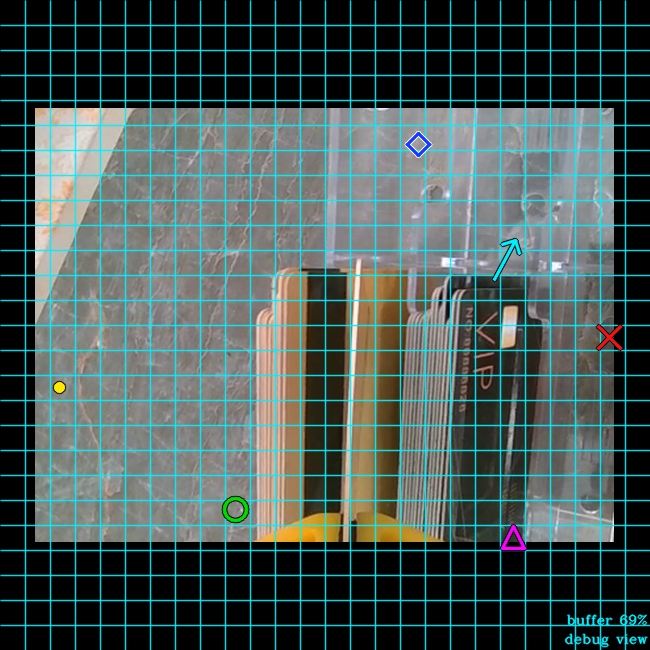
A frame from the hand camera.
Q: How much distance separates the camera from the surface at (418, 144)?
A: Somewhere near 21.6 centimetres.
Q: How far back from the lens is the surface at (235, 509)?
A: The camera is 28.1 centimetres from the surface at (235, 509).
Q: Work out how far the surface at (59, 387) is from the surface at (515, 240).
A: Just about 30.0 centimetres.
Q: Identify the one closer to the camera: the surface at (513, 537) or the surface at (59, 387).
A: Going with the surface at (513, 537).
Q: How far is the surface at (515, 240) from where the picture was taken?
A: 20.0 centimetres.
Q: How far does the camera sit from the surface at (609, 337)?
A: Approximately 18.7 centimetres.
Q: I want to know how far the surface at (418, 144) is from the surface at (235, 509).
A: Roughly 20.8 centimetres in a straight line.
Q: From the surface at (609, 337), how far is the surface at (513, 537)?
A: roughly 8.7 centimetres
